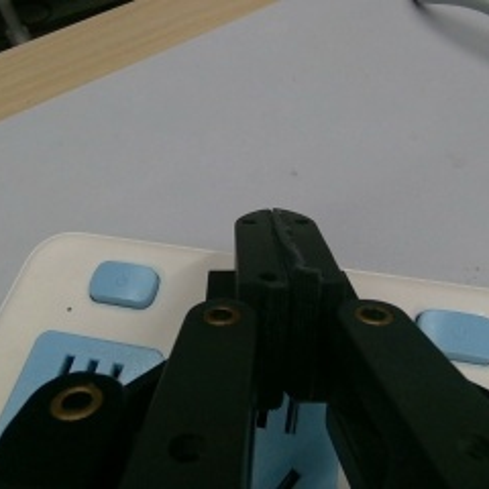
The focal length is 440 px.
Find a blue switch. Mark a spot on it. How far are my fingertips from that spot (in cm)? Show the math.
Where the fingertips would meet: pixel (280, 252), depth ≈ 11.2 cm
Blue switch: pixel (125, 282), depth ≈ 11.7 cm
Ahead = object depth - fingertip depth = 11.7 - 11.2 = 0.5 cm
Right of the fingertips ≈ -4.0 cm
Down from the fingertips ≈ 0.8 cm
Distance = sqrt(ahead^2 + right^2 + down^2) = sqrt(0.5^2 + (-4.0)^2 + 0.8^2) = 4.1 cm
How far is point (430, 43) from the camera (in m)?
0.221
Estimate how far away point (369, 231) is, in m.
0.160
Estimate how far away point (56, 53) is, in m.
0.272
